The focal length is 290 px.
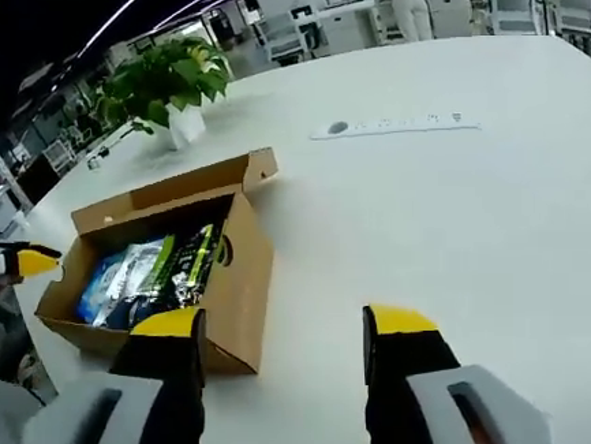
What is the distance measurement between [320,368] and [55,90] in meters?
7.035

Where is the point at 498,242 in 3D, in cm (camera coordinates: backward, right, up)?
(-22.8, 19.6, -2.7)

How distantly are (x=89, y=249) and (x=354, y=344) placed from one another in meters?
0.392

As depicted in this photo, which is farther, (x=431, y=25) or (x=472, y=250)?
(x=431, y=25)

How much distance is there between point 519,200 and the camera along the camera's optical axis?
246 millimetres

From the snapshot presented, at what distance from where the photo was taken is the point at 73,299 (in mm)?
309

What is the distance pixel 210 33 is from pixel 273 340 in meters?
6.477

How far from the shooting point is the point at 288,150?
49.2 cm

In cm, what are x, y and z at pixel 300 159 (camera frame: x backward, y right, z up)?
(-46.0, 0.9, 10.2)

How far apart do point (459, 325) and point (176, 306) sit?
0.229 meters

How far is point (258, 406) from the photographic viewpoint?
205 millimetres

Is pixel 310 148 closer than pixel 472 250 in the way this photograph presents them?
No

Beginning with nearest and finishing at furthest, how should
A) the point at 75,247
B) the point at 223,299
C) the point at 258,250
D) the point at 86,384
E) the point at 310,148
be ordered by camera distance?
the point at 86,384, the point at 223,299, the point at 258,250, the point at 75,247, the point at 310,148

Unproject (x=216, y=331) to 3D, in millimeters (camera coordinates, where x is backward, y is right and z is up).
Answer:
(-188, -54, -78)

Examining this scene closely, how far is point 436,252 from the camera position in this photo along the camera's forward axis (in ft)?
0.831

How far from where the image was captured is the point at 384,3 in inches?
80.80

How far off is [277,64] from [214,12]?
3.153m

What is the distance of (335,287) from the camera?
0.886 feet

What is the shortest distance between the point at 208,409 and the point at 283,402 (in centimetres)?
7.1

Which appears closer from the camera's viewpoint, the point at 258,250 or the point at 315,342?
the point at 315,342

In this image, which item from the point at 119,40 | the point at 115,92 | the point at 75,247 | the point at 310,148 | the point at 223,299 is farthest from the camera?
the point at 119,40

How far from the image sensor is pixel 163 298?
22.6 cm

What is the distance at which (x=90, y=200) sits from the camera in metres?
0.742
